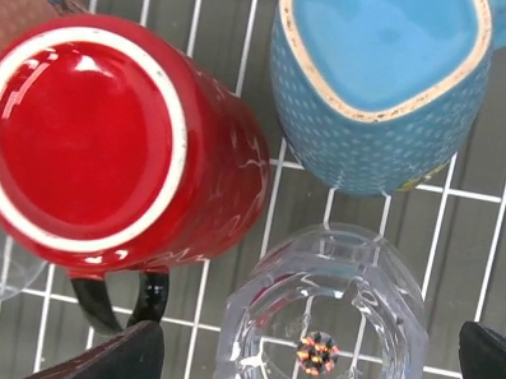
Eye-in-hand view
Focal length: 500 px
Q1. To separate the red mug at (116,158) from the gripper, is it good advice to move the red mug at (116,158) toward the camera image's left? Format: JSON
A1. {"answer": "yes"}

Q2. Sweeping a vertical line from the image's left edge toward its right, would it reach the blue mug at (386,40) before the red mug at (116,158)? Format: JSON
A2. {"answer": "no"}

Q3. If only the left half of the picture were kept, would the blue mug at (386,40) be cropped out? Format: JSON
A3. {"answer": "yes"}

